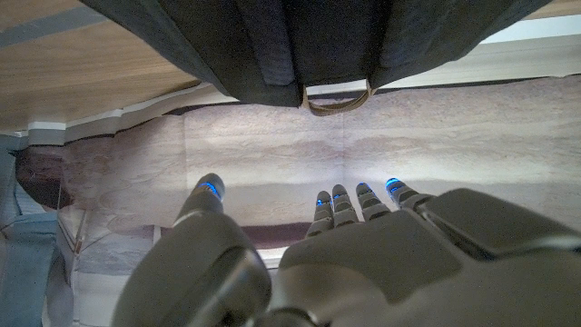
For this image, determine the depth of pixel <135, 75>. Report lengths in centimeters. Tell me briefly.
Somewhere near 30.8 cm.
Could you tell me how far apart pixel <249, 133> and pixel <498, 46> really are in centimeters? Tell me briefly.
Roughly 31.7 cm.
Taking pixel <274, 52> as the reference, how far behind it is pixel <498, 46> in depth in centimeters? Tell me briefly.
11.3 cm behind.
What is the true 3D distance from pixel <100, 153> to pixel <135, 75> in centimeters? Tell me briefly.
About 21.5 cm, straight-line.
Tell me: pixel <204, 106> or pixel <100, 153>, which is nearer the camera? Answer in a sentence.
That's pixel <204, 106>.
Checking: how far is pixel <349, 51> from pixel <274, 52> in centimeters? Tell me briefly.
About 5.4 cm, straight-line.
